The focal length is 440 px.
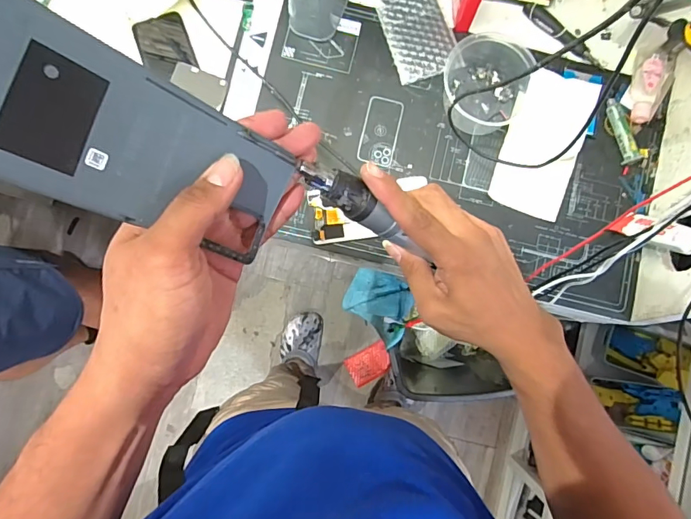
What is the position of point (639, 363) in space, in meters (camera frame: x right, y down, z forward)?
(0.668, 0.234, 0.940)

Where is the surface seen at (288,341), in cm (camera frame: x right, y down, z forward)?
(-15.7, 23.6, 128.9)

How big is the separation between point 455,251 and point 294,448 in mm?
177

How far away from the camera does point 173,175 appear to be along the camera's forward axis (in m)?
0.240

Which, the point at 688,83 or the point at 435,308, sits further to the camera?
the point at 688,83

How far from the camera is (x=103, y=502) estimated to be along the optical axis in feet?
0.843

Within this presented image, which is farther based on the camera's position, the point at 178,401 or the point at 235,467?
the point at 178,401

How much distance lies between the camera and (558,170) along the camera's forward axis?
57.7cm

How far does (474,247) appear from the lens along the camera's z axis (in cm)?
30.7

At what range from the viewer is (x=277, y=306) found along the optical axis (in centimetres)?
134.9

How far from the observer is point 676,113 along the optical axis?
1.861ft

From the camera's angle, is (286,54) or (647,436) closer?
(286,54)

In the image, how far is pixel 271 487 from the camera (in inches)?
10.40

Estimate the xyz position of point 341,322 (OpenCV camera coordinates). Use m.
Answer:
(-0.007, 0.187, 1.321)

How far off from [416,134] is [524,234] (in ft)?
0.647

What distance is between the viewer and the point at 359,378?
1295mm

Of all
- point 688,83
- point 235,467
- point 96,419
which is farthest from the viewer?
point 688,83

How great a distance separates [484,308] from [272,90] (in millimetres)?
432

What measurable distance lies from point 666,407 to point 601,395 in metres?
0.140

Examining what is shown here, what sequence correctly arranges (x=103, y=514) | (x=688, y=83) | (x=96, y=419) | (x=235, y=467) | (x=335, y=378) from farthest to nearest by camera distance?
(x=335, y=378) > (x=688, y=83) > (x=235, y=467) > (x=103, y=514) > (x=96, y=419)

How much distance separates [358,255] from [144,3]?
425 mm

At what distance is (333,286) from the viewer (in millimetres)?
1333

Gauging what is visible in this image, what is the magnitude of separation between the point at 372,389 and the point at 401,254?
1.030m
